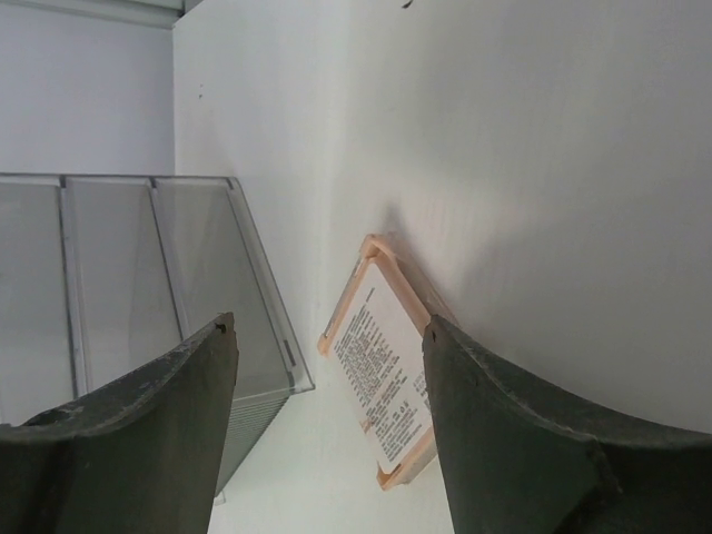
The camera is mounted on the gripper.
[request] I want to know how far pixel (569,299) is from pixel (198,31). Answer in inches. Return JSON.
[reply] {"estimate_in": 15.2}
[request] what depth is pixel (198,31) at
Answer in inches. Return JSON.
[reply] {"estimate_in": 15.4}
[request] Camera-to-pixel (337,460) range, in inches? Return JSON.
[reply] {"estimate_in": 9.0}
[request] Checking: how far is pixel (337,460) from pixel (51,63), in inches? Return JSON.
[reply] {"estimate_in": 19.7}
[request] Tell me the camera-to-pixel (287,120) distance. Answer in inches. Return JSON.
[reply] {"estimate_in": 10.0}
